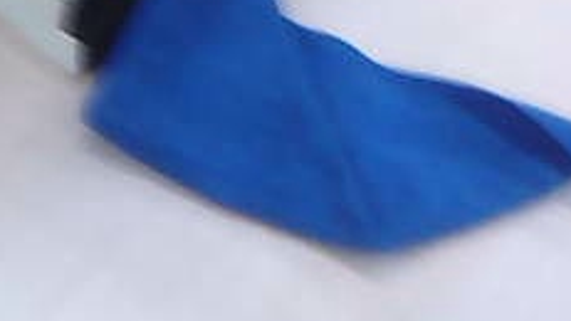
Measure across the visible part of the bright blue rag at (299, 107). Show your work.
True size ≈ 22.1 cm
Edges: (129, 17), (500, 214)
Size in the image = √((500 − 129)² + (214 − 17)²) = 420 px
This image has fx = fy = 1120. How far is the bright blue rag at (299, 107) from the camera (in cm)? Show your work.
Depth = focal length × true size / size in the image = 1120 × 22.1 / 420 = 58.9 cm
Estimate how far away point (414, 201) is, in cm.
57.9
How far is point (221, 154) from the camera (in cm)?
57.8
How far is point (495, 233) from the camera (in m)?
0.59
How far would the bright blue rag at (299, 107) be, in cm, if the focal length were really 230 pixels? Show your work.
Depth = focal length × true size / size in the image = 230 × 22.1 / 420 = 12.1 cm
